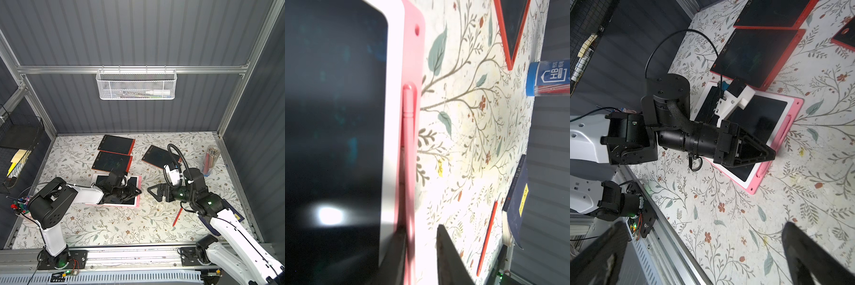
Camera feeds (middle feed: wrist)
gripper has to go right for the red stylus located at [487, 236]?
Yes.
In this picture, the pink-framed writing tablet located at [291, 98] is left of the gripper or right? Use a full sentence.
With the gripper as reference, the pink-framed writing tablet located at [291, 98] sits to the left.
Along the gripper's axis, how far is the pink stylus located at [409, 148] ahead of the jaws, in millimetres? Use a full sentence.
Only counting the approach direction, the pink stylus located at [409, 148] is forward of the fingertip plane by 13 millimetres.
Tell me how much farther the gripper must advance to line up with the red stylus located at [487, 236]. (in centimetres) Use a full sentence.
The approach depth from the fingertips to the red stylus located at [487, 236] is about 10.7 centimetres.
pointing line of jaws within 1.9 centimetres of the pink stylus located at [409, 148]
No.
